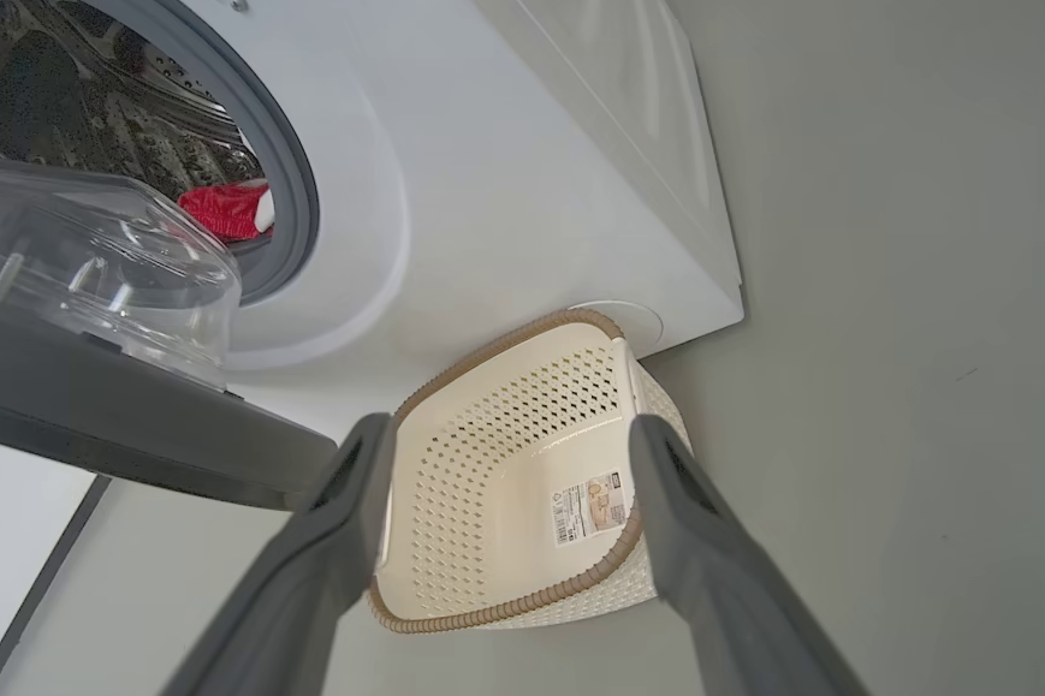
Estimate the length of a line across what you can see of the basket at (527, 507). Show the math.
Real size ~ 25.9 cm
Opposite edges: (508, 627), (558, 313)
Size in pixels = sqrt((558 - 508)**2 + (627 - 313)**2) = 318 px
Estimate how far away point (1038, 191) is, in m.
0.428
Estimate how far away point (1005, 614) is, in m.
0.349
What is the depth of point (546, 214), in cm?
42.3
